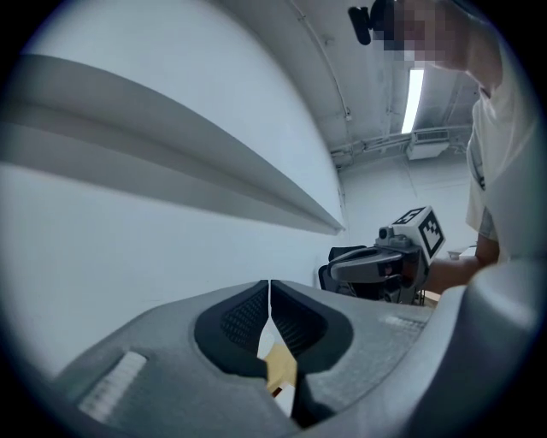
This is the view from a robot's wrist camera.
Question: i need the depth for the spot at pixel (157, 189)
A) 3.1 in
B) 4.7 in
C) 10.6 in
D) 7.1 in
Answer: C

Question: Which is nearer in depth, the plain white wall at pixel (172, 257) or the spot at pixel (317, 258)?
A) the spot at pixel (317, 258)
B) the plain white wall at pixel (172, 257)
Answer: B

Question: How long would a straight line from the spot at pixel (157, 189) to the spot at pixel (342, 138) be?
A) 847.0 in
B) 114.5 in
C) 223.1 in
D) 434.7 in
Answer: B

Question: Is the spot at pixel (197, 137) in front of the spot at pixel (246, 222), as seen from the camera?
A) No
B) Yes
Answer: B

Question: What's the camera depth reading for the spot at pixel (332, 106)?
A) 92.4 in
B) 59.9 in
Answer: B

